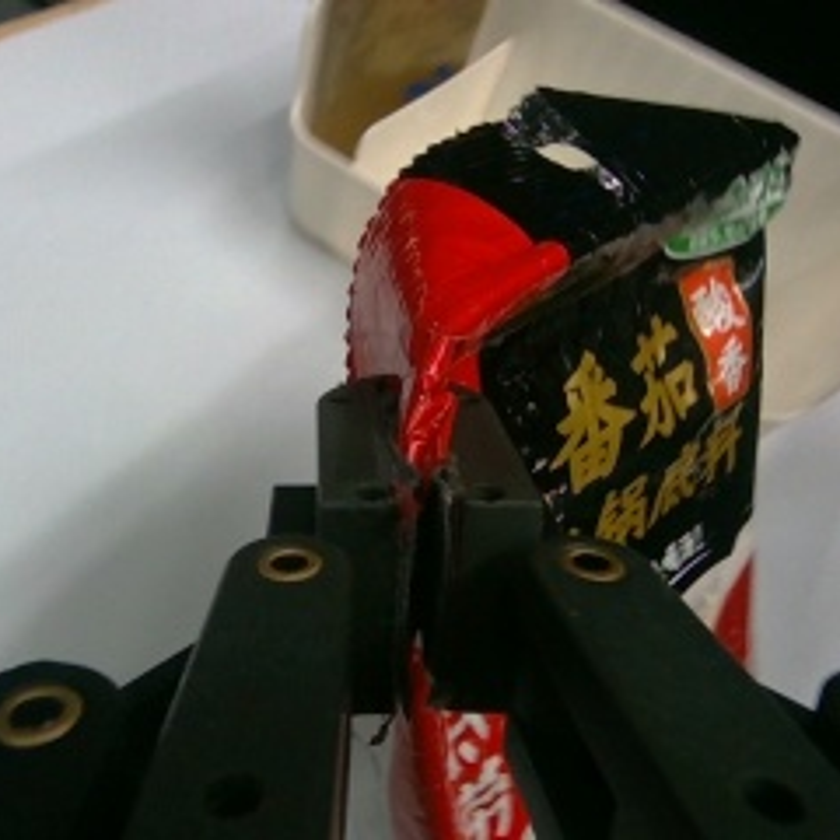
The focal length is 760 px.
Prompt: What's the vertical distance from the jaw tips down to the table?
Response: 13.2cm

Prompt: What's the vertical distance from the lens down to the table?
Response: 22.4cm

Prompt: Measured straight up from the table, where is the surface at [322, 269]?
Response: 0.0cm

